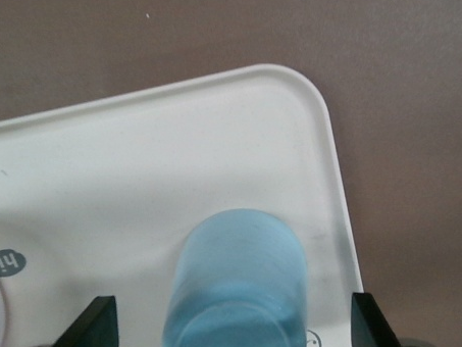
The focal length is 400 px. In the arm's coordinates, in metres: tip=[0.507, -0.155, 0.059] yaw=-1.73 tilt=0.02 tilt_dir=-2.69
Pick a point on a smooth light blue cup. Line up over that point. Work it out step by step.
Smooth light blue cup: at (234, 332)
Spot straight below the gripper: (236, 301)
Gap right in the picture ≈ 0.001 m
Gap up in the picture ≈ 0.003 m
Picture right, in the arm's axes = (cos(yaw), sin(yaw)) = (cos(-1.73), sin(-1.73)) = (-0.159, -0.987)
Picture up, in the arm's axes = (-sin(yaw), cos(yaw)) = (0.987, -0.159)
Move = gap right × picture right + gap up × picture up = 0.001 × (-0.159, -0.987) + 0.003 × (0.987, -0.159) = (0.003, -0.001) m
Goal = tip + move = (0.507, -0.155) + (0.003, -0.001) = (0.510, -0.156) m
Distance to move = √(0.003² + (-0.001)²) = 0.003 m
Lined up to begin with (within 0.02 m)? 0.003 < 0.02, so yes
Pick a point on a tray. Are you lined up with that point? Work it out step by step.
Tray: at (82, 198)
Spot straight below the gripper: (236, 301)
Gap right in the picture ≈ -0.090 m
Gap up in the picture ≈ 0.031 m
Picture right, in the arm's axes = (cos(yaw), sin(yaw)) = (cos(-1.73), sin(-1.73)) = (-0.159, -0.987)
Picture up, in the arm's axes = (-sin(yaw), cos(yaw)) = (0.987, -0.159)
Move = gap right × picture right + gap up × picture up = -0.090 × (-0.159, -0.987) + 0.031 × (0.987, -0.159) = (0.045, 0.084) m
Goal = tip + move = (0.507, -0.155) + (0.045, 0.084) = (0.552, -0.071) m
Distance to move = √(0.045² + 0.084²) = 0.095 m
Lined up (within 0.02 m)? 0.095 ≥ 0.02, so no
